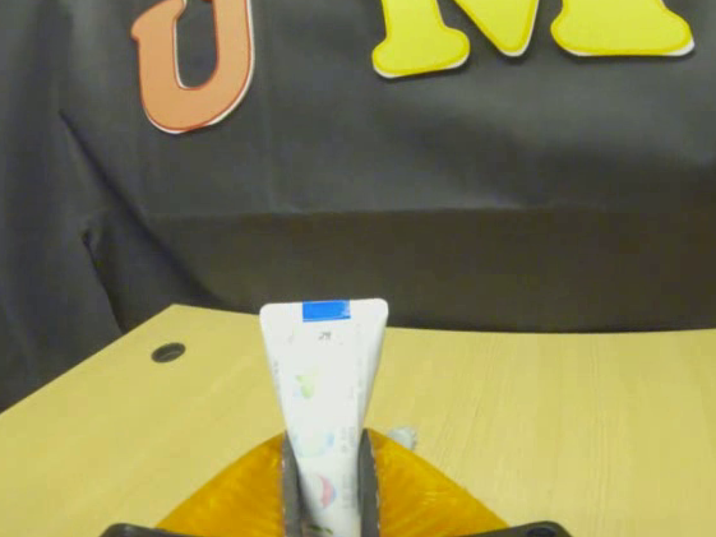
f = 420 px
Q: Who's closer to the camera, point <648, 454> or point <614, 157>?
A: point <648, 454>
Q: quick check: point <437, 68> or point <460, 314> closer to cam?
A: point <437, 68>
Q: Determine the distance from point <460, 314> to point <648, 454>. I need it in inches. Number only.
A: 12
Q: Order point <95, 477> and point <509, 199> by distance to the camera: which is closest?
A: point <95, 477>
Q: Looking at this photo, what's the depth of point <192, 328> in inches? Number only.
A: 23
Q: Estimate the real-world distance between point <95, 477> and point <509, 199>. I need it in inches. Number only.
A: 21
